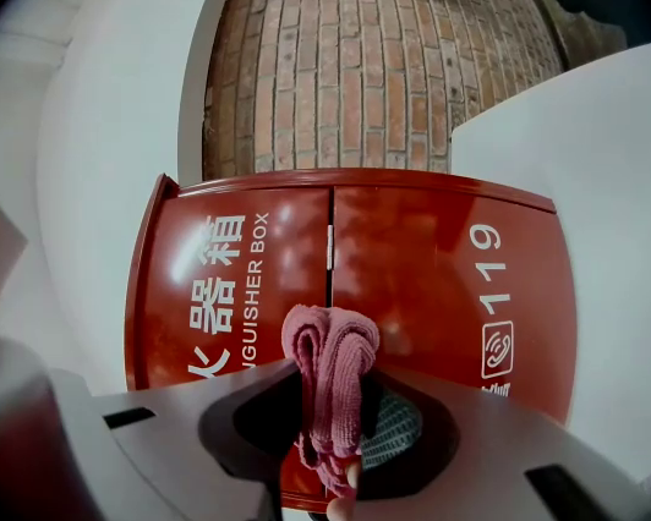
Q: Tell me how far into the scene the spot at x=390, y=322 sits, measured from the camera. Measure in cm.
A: 12.7 cm.
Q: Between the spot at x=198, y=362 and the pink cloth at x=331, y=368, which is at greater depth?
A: The spot at x=198, y=362.
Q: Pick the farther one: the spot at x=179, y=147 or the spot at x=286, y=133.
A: The spot at x=286, y=133.
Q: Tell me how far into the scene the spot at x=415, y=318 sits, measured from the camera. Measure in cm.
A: 12.6 cm.
